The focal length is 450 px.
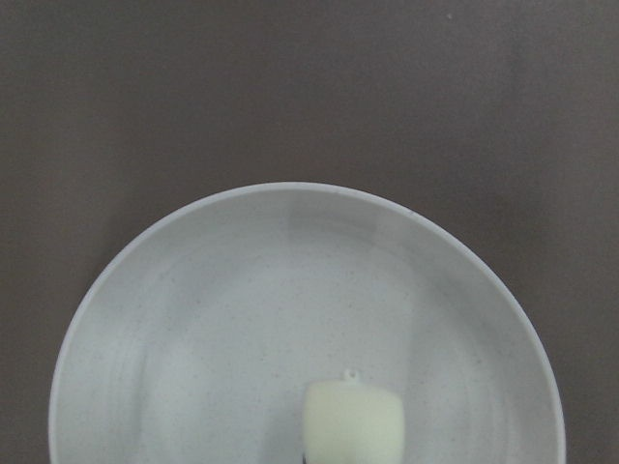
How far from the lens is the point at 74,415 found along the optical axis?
185 millimetres

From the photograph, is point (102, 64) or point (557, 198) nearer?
point (557, 198)

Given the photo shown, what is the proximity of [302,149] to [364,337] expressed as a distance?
87 mm

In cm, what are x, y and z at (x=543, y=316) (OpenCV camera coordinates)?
(9.8, 3.6, 18.9)

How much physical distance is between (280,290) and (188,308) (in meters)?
0.04

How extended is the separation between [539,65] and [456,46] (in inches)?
1.37

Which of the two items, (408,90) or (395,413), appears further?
(408,90)

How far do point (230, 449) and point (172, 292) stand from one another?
0.07 meters

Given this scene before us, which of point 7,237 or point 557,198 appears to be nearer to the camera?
point 557,198

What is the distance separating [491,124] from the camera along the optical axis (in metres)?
0.19

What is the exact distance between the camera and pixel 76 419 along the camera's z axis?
18.5 cm

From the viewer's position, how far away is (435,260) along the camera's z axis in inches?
6.83

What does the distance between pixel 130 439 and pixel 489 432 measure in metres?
0.15

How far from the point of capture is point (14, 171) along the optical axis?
0.699 ft

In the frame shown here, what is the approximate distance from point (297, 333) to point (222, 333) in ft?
0.11

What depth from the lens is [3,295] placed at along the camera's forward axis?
0.702 feet

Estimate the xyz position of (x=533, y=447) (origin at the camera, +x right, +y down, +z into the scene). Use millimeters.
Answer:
(86, 84, 172)

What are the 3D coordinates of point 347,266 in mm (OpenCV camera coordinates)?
(16, 15, 192)

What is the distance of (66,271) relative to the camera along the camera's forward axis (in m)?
0.21

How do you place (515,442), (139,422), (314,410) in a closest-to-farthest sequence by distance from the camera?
(314,410) → (515,442) → (139,422)

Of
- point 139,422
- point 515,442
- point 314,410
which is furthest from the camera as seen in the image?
point 139,422

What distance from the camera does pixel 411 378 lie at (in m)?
0.19

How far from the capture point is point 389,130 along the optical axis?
0.638 ft
